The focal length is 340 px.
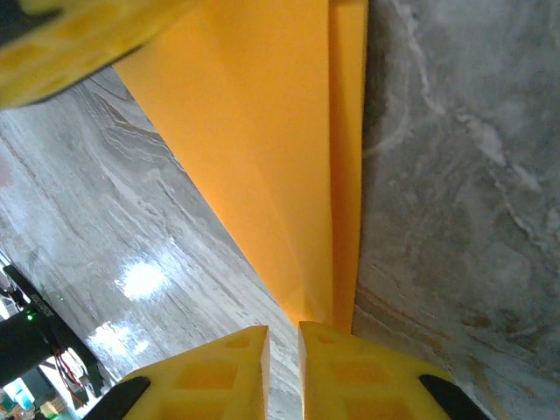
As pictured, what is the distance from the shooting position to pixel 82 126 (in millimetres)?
147

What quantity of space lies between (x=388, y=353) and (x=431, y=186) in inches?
1.41

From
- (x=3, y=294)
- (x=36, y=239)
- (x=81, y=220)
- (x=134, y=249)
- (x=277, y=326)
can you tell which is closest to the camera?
(x=277, y=326)

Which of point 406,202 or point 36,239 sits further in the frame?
point 36,239

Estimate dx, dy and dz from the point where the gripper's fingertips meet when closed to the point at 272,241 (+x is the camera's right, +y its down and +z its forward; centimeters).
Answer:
(-0.3, -2.7, 0.3)

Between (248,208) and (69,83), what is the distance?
2.26 inches

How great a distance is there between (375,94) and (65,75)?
69 millimetres

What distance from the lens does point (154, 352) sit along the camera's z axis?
8.11 inches

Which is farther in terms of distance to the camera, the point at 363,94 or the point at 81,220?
the point at 81,220

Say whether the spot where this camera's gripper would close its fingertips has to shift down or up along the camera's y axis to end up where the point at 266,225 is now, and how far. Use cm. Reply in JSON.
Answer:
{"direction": "up", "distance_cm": 3.1}

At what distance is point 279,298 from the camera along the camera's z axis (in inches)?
4.14

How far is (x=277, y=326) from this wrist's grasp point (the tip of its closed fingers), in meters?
0.022

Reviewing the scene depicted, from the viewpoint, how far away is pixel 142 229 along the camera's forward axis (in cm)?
15.0

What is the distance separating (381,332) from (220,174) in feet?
0.201

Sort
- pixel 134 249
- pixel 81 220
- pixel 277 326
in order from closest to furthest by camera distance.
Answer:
pixel 277 326 < pixel 134 249 < pixel 81 220

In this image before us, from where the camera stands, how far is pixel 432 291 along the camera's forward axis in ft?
0.241

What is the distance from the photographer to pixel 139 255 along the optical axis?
16.4 centimetres

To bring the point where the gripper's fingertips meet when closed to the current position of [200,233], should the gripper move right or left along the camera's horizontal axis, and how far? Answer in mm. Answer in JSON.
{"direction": "left", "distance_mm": 30}

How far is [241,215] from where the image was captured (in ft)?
0.329

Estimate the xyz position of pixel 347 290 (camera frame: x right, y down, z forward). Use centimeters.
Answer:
(1.7, 2.0, 8.6)

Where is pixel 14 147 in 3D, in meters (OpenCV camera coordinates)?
(-0.174, -0.041, 0.221)

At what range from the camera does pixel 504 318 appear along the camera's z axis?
0.216ft

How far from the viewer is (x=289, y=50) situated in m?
0.068

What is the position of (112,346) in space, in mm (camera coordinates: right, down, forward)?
(-132, 106, 266)

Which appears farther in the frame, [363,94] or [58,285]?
[58,285]

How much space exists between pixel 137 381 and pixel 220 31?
0.074m

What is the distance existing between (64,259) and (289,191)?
9.39 inches
